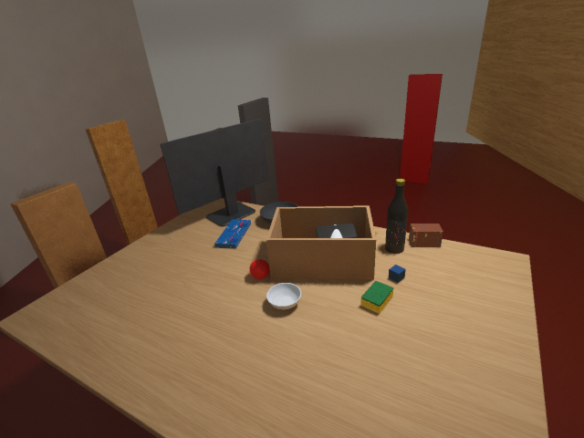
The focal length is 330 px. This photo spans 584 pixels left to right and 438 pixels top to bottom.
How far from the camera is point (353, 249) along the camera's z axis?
1.154m

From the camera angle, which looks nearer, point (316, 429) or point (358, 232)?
point (316, 429)

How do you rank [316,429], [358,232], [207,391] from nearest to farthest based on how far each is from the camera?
1. [316,429]
2. [207,391]
3. [358,232]

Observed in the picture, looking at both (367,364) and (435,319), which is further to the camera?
(435,319)

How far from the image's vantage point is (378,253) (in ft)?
4.431

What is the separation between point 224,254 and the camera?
1427 millimetres

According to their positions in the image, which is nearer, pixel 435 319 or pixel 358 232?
pixel 435 319

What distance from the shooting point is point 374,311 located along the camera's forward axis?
1066mm

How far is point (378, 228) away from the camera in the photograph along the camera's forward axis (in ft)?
4.988

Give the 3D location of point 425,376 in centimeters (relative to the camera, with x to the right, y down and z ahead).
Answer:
(34.4, 40.5, 85.7)

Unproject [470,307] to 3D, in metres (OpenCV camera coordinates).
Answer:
(0.565, 0.279, 1.057)

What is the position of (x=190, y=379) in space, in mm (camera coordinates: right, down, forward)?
(-275, 433, 900)

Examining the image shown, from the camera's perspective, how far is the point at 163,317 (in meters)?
1.117

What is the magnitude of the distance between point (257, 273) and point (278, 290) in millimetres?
109

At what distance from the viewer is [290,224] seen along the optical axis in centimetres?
142.2

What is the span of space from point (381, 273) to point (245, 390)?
25.02 inches

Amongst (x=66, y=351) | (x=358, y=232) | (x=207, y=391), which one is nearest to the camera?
(x=207, y=391)

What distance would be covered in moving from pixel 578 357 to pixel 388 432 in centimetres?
165.9

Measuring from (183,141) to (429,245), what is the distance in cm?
112.6

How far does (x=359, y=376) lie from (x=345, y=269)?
0.400m

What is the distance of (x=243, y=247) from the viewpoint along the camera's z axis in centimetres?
146.1

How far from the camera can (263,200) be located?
9.611ft

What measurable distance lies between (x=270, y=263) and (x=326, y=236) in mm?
231
